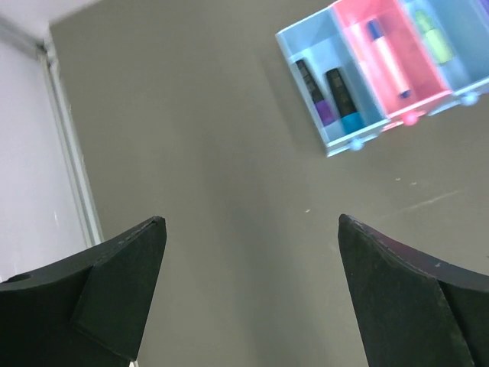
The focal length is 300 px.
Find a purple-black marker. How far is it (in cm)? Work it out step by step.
Location: (326, 115)
Endpoints: (296, 61), (331, 123)
Size in pixels = √((331 − 296)² + (123 − 61)²) = 71 px
True size ≈ 10.7 cm
Distance from the camera = focal length × true size / size in pixels = 300 × 10.7 / 71 = 45.2 cm
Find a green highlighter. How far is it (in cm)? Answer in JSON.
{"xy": [440, 49], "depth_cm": 40.7}
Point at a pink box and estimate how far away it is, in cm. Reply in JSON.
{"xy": [409, 59], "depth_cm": 37.3}
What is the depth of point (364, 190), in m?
0.41
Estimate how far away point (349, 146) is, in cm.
41.5
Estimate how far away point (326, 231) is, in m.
0.42
